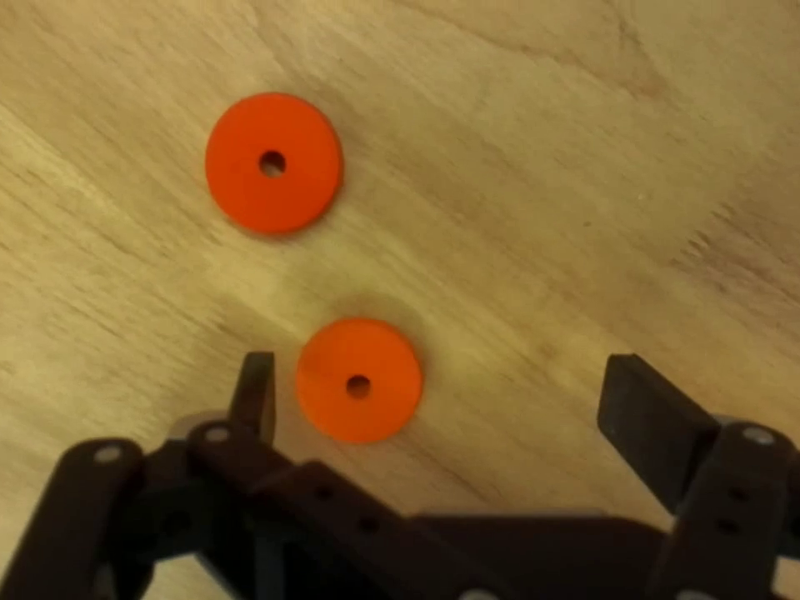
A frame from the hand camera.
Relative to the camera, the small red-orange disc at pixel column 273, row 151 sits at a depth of 0.162m.
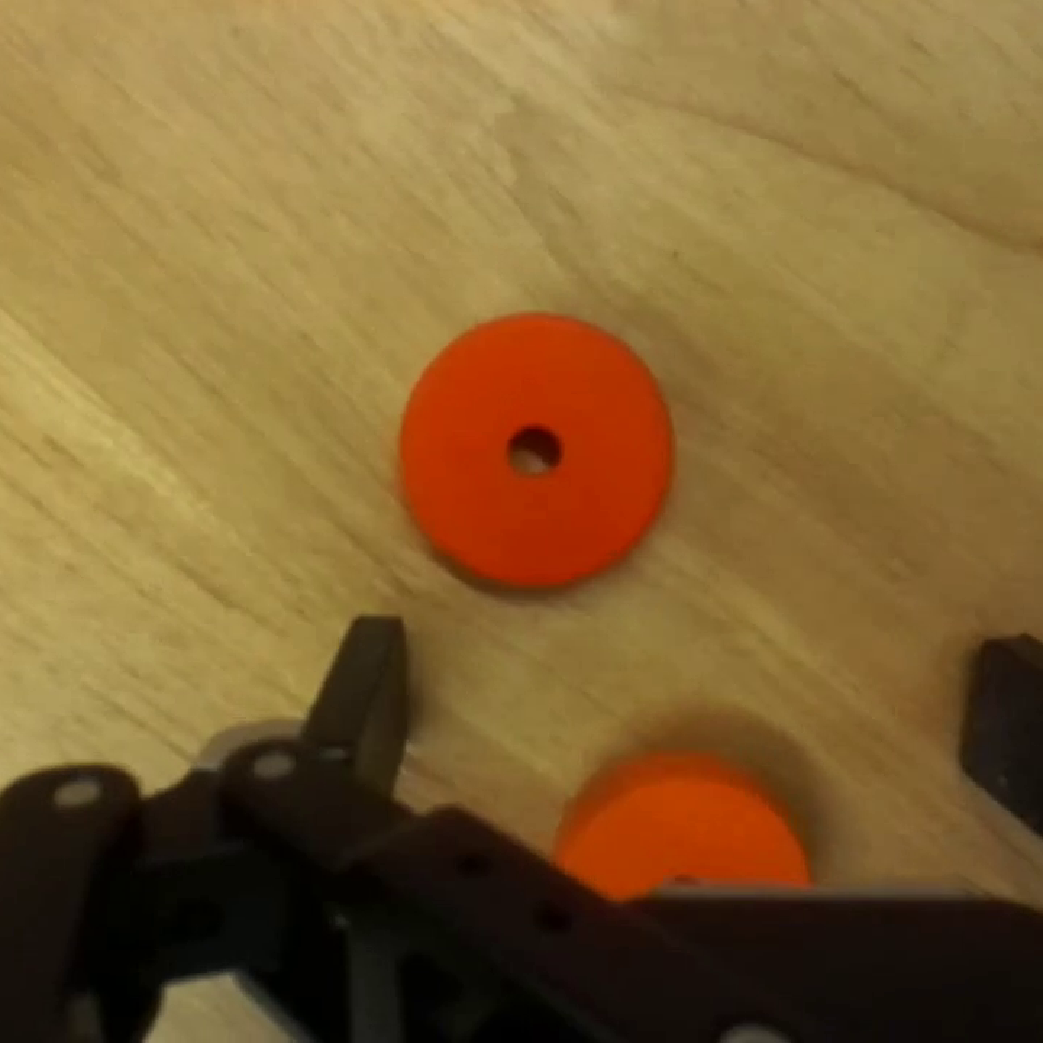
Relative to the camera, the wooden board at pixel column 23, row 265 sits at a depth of 0.149m.
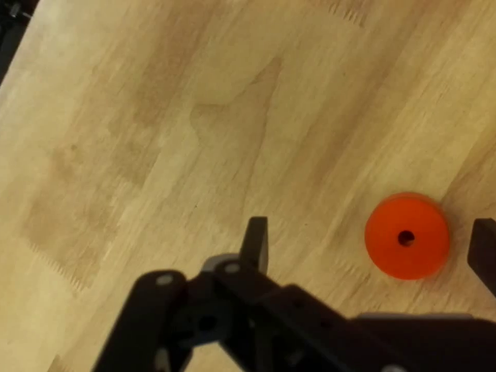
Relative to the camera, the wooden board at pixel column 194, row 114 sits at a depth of 0.225m.
